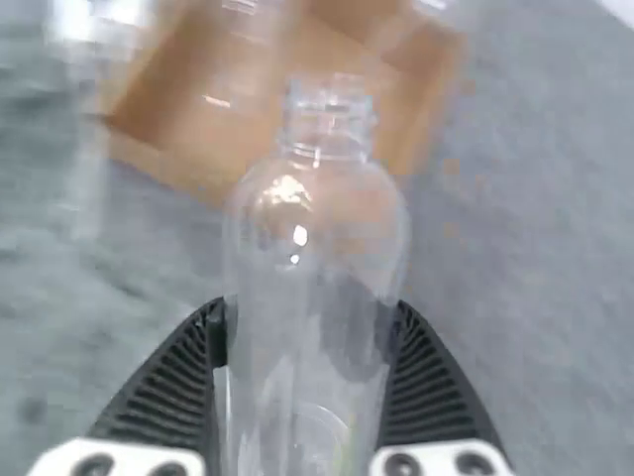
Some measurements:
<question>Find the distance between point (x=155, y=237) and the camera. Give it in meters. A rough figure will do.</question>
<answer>0.25</answer>
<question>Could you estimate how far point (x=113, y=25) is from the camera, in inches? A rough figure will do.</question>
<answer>10</answer>
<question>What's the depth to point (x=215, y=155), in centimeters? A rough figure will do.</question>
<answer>27</answer>
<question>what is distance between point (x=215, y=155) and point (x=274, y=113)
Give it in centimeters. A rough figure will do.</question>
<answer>5</answer>
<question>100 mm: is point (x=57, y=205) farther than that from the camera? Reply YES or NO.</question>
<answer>YES.</answer>
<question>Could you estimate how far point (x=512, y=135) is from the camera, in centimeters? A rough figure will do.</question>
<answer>33</answer>
